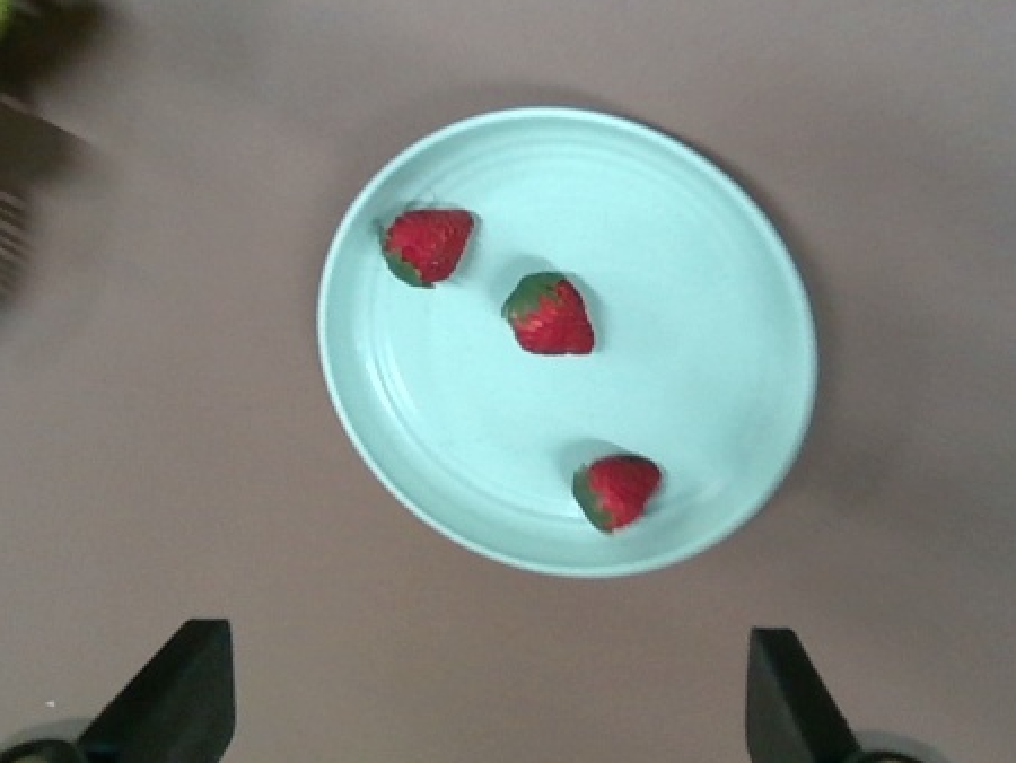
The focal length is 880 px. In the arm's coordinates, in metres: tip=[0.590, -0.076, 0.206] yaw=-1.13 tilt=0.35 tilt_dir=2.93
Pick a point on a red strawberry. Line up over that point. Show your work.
Red strawberry: pixel (547, 314)
Spot straight below the gripper: (630, 317)
Offset right in the image: about -0.028 m
Offset up in the image: about 0.009 m
Image right, in the arm's axes = (cos(yaw), sin(yaw)) = (cos(-1.13), sin(-1.13)) = (0.427, -0.904)
Image up, in the arm's axes = (-sin(yaw), cos(yaw)) = (0.904, 0.427)
Move = offset right * image right + offset up * image up = -0.028 * (0.427, -0.904) + 0.009 * (0.904, 0.427) = (-0.004, 0.029) m
New position = tip + move = (0.590, -0.076) + (-0.004, 0.029) = (0.586, -0.047) m
Length of the move = sqrt((-0.004)^2 + 0.029^2) = 0.029 m
Lined up to begin with (within 0.02 m)? 0.029 >= 0.02, so no
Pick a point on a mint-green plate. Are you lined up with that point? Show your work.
Mint-green plate: pixel (477, 427)
Spot straight below the gripper: (630, 317)
Offset right in the image: about -0.068 m
Offset up in the image: about -0.057 m
Image right, in the arm's axes = (cos(yaw), sin(yaw)) = (cos(-1.13), sin(-1.13)) = (0.427, -0.904)
Image up, in the arm's axes = (-sin(yaw), cos(yaw)) = (0.904, 0.427)
Move = offset right * image right + offset up * image up = -0.068 * (0.427, -0.904) + (-0.057) * (0.904, 0.427) = (-0.081, 0.037) m
New position = tip + move = (0.590, -0.076) + (-0.081, 0.037) = (0.509, -0.039) m
Length of the move = sqrt((-0.081)^2 + 0.037^2) = 0.089 m
Lined up (within 0.02 m)? 0.089 >= 0.02, so no
